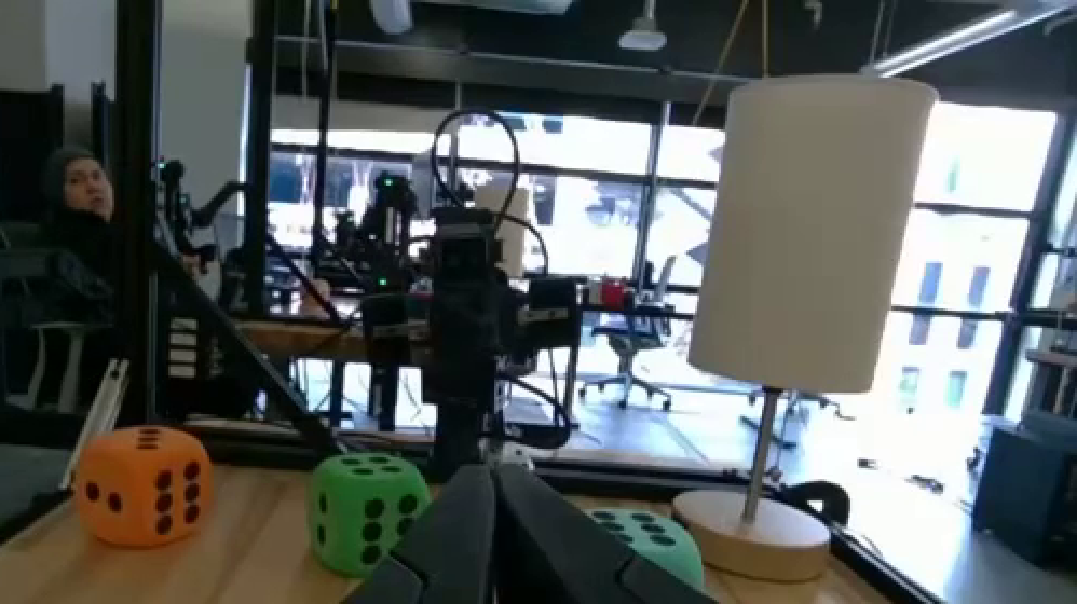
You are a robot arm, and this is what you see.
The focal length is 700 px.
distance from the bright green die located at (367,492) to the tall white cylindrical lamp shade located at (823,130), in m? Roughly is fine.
The segment joining the bright green die located at (367,492) and the tall white cylindrical lamp shade located at (823,130) has a length of 0.44 metres.
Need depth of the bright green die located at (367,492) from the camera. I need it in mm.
In camera coordinates, the bright green die located at (367,492) has a depth of 535 millimetres.
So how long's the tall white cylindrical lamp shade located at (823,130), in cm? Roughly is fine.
The maximum extent of the tall white cylindrical lamp shade located at (823,130) is roughly 24 centimetres.
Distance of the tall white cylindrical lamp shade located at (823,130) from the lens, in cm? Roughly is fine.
From the viewpoint of this photo, the tall white cylindrical lamp shade located at (823,130) is 52 centimetres away.
